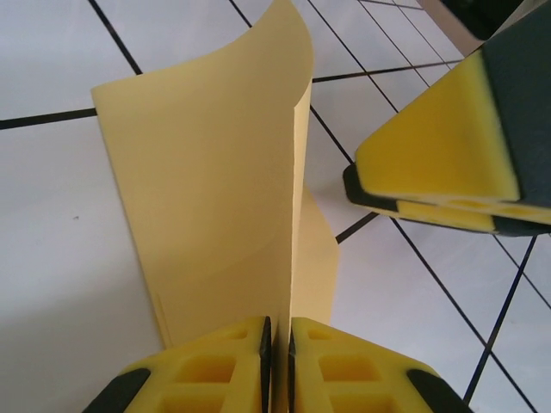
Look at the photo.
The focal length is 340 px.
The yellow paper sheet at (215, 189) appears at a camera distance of 5.9 inches.
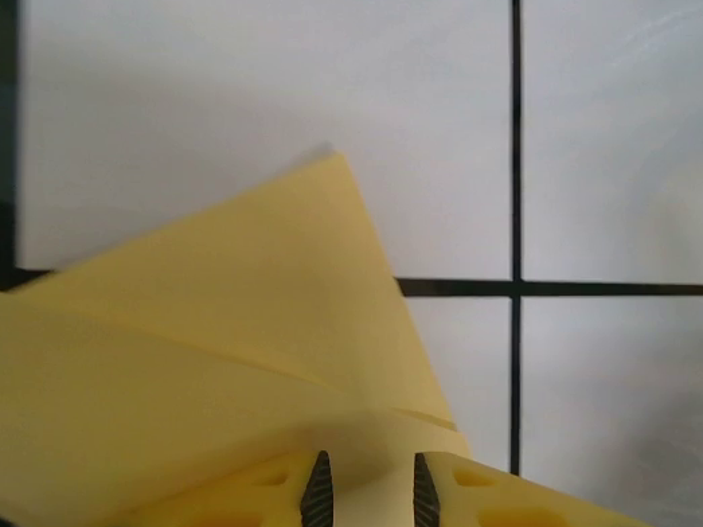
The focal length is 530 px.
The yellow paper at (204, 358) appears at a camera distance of 3.4 inches.
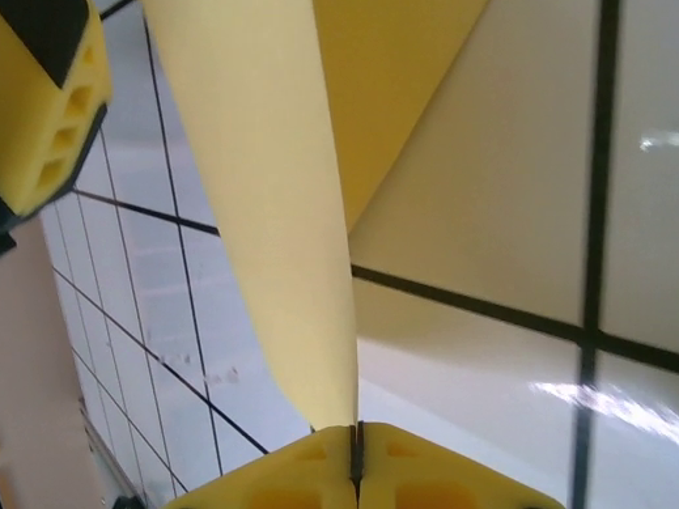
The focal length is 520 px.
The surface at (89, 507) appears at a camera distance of 27.8 inches.
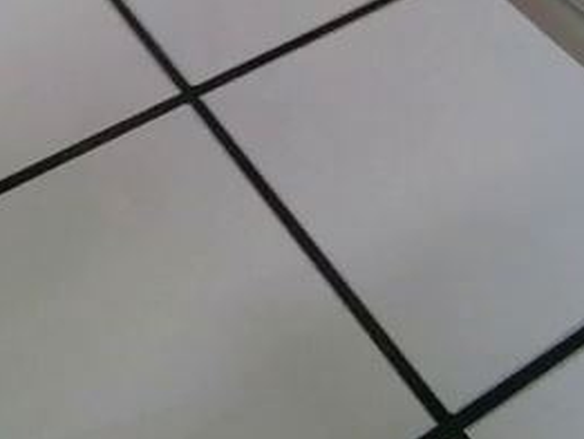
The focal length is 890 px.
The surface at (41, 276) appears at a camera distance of 7.7 inches.
